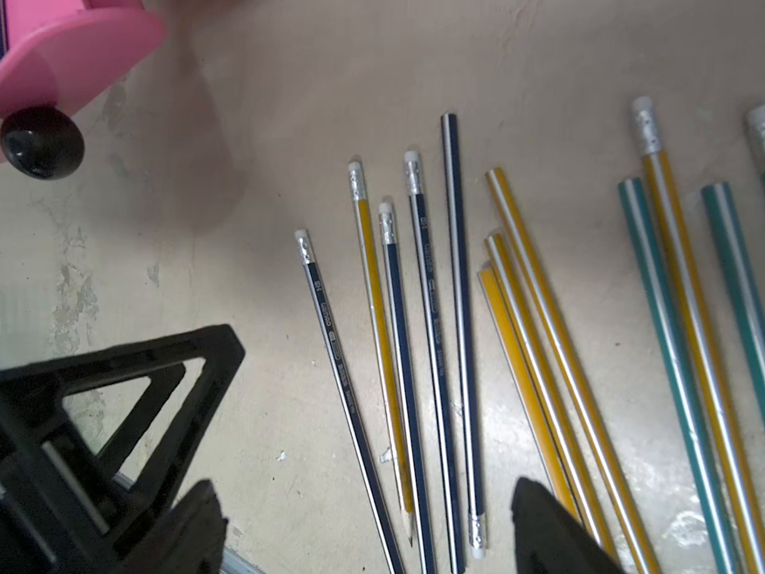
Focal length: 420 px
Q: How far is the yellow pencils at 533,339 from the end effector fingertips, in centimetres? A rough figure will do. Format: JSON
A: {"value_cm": 11}
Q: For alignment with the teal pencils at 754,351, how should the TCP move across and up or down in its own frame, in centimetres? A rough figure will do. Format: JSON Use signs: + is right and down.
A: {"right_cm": 13, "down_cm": 0}
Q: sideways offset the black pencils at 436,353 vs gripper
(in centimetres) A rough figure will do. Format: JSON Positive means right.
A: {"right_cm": 3}
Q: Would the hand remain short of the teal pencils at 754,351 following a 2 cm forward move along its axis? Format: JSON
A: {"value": true}
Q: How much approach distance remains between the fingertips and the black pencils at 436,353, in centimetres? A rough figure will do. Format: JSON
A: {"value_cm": 10}
